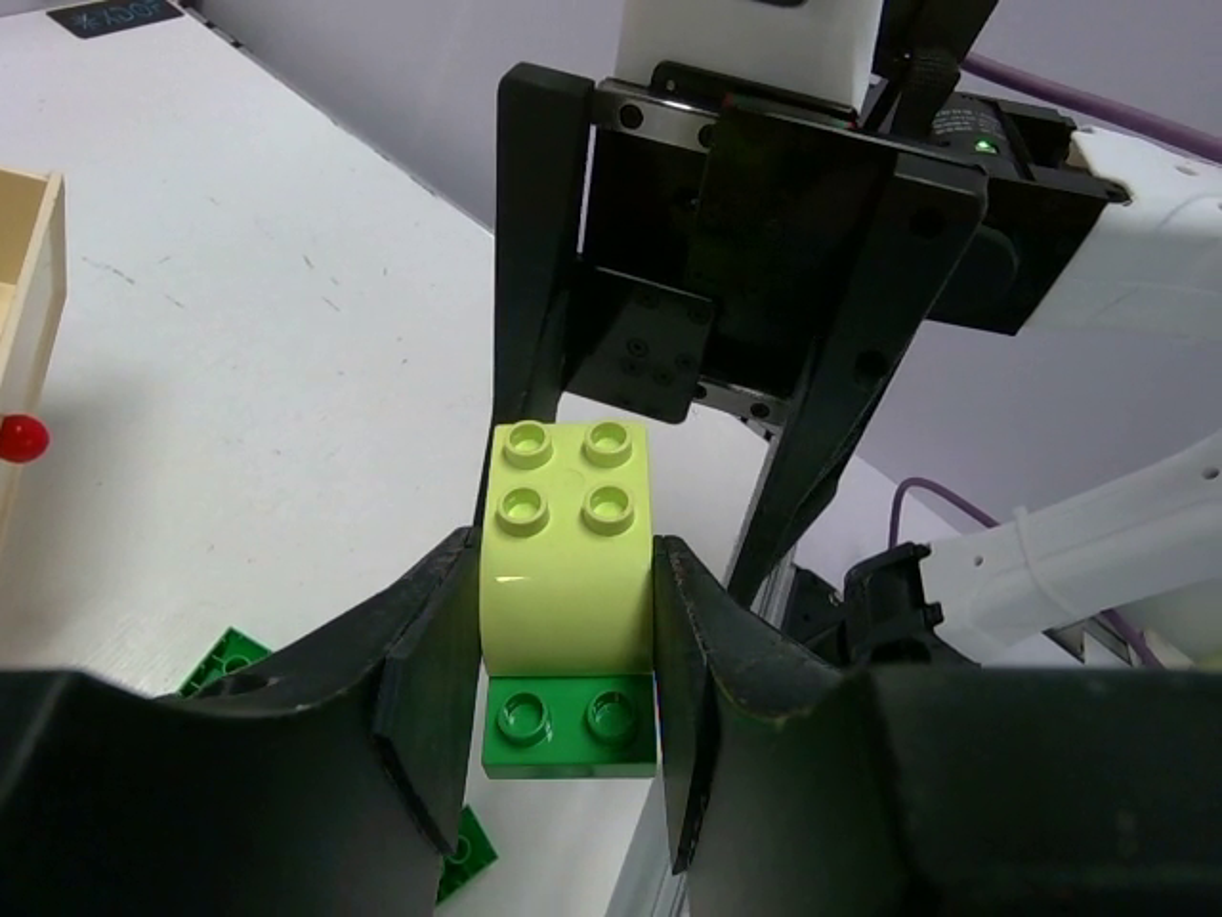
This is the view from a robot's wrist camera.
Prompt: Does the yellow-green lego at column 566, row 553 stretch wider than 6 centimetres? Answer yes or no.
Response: no

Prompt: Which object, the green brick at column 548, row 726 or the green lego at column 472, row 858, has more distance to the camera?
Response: My answer is the green lego.

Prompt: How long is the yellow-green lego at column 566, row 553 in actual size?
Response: Maybe 5.0 centimetres.

